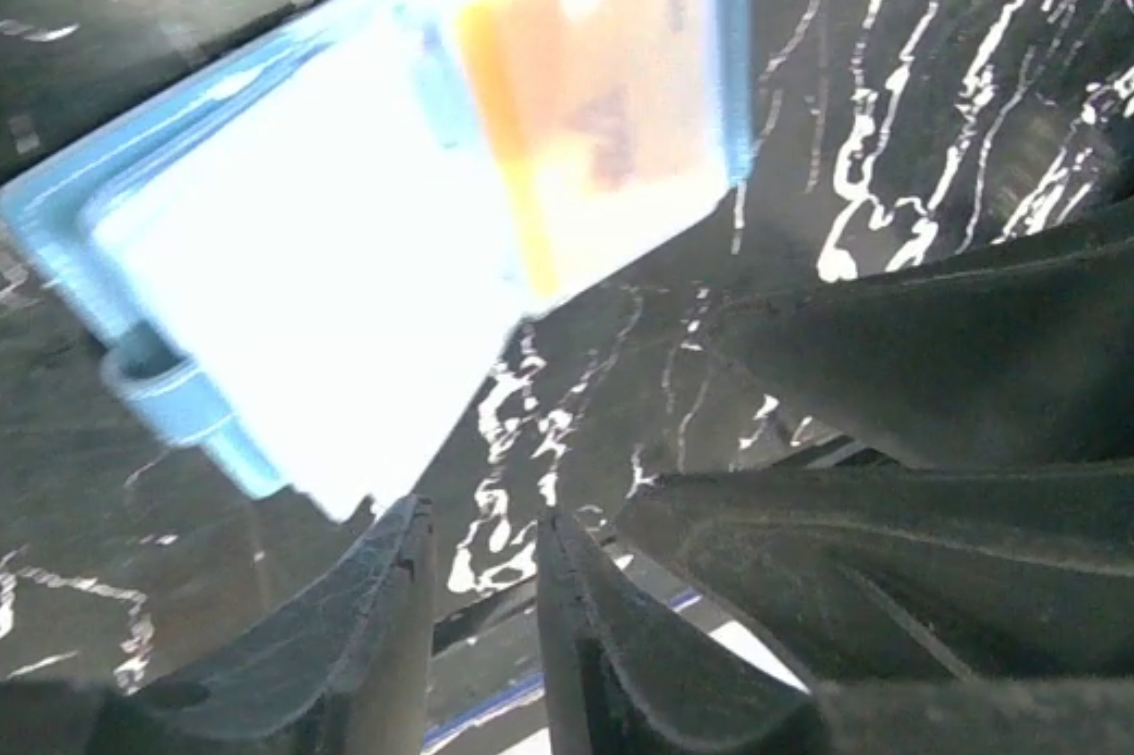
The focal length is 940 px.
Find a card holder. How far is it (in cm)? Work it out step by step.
Position in the image: (469, 133)
Edge pixels: (114, 389), (745, 28)
Size in pixels = sqrt((745 - 114)**2 + (389 - 28)**2) = 727 px
Physical size ~ 16.4 cm
Depth = focal length * physical size / size in pixels = 940 * 16.4 / 727 = 21.2 cm
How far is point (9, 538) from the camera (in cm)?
20.9
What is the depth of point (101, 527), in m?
0.221
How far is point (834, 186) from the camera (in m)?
0.294
